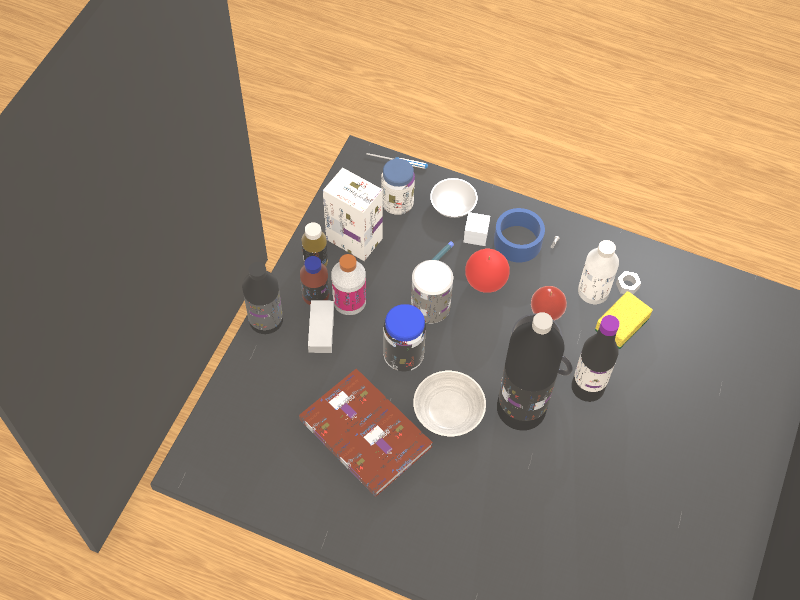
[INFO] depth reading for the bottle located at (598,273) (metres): 2.04
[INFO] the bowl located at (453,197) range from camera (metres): 2.25
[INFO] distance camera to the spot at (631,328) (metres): 2.07
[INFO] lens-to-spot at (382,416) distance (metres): 1.99
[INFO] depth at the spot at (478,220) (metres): 2.17
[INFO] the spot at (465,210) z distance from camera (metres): 2.23
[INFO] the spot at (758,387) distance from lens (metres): 2.05
